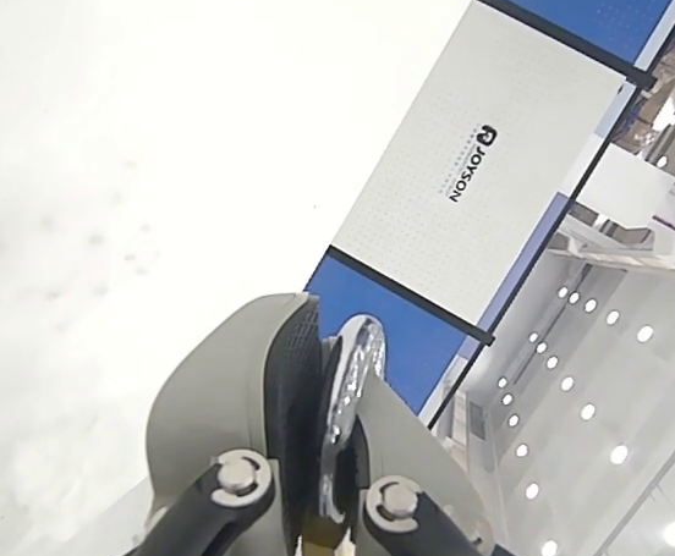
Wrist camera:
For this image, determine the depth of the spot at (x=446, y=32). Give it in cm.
59.6

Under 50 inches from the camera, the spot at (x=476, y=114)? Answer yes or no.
No

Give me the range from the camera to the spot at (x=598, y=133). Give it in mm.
2828

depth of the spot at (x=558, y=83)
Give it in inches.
111.8

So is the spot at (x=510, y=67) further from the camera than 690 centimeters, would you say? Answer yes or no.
No

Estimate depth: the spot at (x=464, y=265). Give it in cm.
301.4

